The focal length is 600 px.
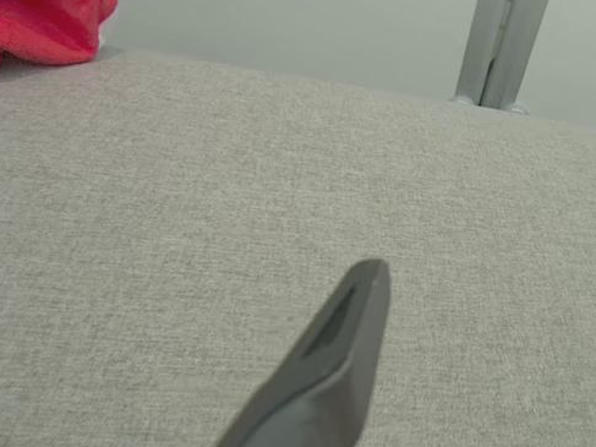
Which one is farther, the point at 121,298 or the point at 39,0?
the point at 39,0

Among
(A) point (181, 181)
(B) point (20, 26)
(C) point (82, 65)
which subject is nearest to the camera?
(A) point (181, 181)

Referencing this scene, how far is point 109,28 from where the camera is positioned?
671 mm

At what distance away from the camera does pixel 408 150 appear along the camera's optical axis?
1.060ft

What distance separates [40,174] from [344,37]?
442mm

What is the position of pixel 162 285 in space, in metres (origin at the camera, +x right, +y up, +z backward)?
(-0.045, -0.022, -0.234)

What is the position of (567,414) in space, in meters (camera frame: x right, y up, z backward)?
(0.092, -0.068, -0.192)

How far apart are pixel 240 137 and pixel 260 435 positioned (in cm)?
25.4

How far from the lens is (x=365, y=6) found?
634 mm

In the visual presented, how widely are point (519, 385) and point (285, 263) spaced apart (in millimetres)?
102

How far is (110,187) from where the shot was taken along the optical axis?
0.278 m

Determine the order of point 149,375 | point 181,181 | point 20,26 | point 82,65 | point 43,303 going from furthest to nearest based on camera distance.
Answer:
point 82,65
point 20,26
point 181,181
point 43,303
point 149,375

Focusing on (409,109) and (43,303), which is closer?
(43,303)

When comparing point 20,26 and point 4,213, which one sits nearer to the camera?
point 4,213

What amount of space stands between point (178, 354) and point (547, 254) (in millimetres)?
159

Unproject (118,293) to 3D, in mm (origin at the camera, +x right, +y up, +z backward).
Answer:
(-59, -24, -231)

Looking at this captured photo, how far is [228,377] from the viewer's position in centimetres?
20.4

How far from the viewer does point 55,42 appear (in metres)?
0.365

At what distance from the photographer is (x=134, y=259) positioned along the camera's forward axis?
244 millimetres

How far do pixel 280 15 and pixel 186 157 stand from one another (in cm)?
39.8

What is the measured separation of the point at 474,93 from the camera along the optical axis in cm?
68.2

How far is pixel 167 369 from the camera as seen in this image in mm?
207

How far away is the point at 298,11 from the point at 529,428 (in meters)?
0.545
